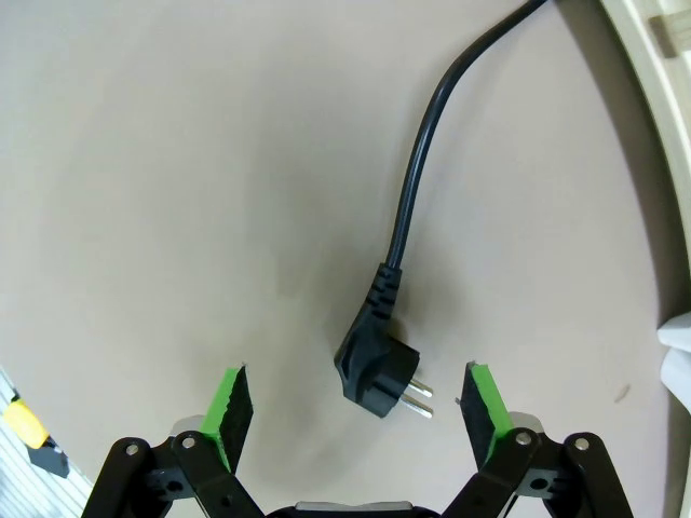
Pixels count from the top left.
**Question:** Could you estimate how far the spot at pixel [354, 341] is from the camera? [mm]
**Answer:** 172 mm.

**Question:** How far into the scene is the spot at pixel [470, 85], counting from the camera? [mm]
**Answer:** 170 mm.

**Question:** I'd like the distance from the camera to the spot at pixel [545, 55]. [mm]
**Answer:** 167 mm.

**Question:** Could you estimate how far the spot at pixel [524, 409] is from the camera? [mm]
**Answer:** 213 mm.

**Question:** how far is the spot at pixel [470, 85] from the spot at pixel [524, 409] in real life
[mm]
**Answer:** 188 mm.

**Question:** What's the z-distance of the spot at pixel [460, 380] from the camera? [mm]
**Answer:** 204 mm.

